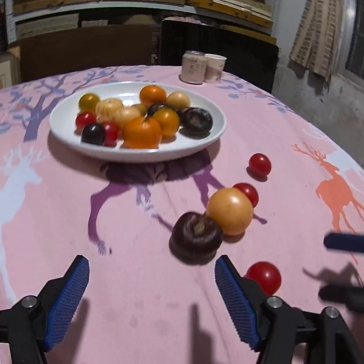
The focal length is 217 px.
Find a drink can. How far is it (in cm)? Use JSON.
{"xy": [194, 67], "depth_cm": 47.9}
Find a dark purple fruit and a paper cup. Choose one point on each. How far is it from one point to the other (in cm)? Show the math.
Dark purple fruit: pixel (195, 237), depth ≈ 16.6 cm
Paper cup: pixel (213, 67), depth ≈ 49.9 cm
Gap across the image ≈ 43.1 cm
Depth gap = 49.9 − 16.6 = 33.3 cm
Straight-line distance = √(gap across the image² + depth gap²) = √(43.1² + 33.3²) = 54.5 cm
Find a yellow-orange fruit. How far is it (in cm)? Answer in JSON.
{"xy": [229, 211], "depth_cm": 17.8}
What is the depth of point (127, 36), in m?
1.03
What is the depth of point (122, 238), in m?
0.18
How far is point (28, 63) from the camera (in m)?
0.93
